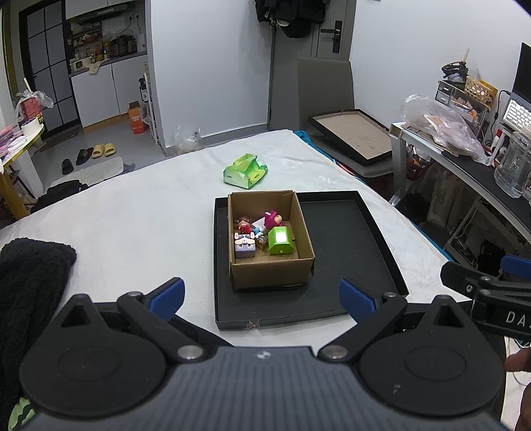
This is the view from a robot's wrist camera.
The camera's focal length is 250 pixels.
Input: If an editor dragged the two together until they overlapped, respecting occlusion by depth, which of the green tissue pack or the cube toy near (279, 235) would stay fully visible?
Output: The cube toy.
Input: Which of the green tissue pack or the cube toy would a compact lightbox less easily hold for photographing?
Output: The green tissue pack.
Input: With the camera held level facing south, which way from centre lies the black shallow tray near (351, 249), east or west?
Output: West.
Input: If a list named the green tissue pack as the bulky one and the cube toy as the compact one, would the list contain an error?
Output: No.
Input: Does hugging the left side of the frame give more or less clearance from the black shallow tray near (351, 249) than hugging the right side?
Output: More.
